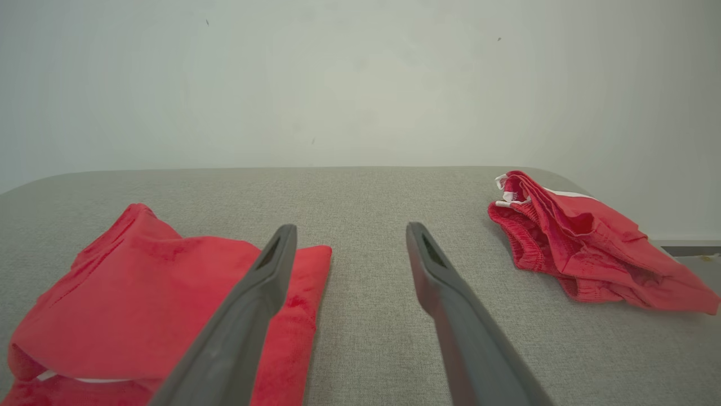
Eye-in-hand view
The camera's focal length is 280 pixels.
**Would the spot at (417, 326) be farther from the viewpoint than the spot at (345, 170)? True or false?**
false

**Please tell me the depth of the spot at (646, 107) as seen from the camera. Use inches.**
22.4

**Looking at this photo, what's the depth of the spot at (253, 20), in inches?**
20.6

